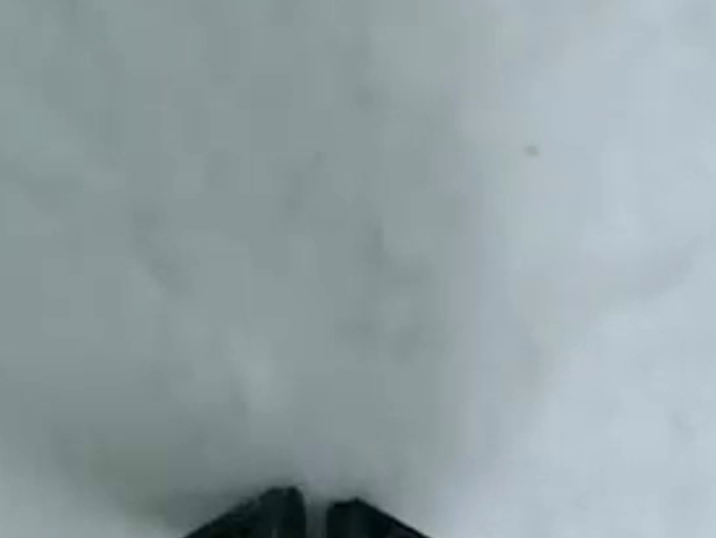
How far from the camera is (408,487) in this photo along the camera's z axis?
0.413ft

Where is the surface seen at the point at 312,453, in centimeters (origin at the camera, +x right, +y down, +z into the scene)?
(-0.5, 2.0, 12.5)

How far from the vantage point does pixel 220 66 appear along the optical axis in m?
0.110

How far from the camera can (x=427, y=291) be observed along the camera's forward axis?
0.385ft

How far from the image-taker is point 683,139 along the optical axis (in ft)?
0.365

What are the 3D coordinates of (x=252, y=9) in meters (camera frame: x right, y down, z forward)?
(-0.009, -0.023, 0.108)

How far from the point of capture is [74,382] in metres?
0.122

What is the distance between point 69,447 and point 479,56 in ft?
0.193

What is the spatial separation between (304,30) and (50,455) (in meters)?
0.053

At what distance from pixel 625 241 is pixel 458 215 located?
0.053 feet

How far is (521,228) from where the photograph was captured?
0.115m

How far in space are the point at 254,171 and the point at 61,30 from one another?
0.022m

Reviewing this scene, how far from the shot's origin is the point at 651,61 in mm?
109

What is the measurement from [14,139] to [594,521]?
0.071 meters

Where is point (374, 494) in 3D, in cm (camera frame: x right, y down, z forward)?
(0.2, 2.4, 12.6)

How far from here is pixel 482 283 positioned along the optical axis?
0.117 metres

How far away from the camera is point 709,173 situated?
0.112m
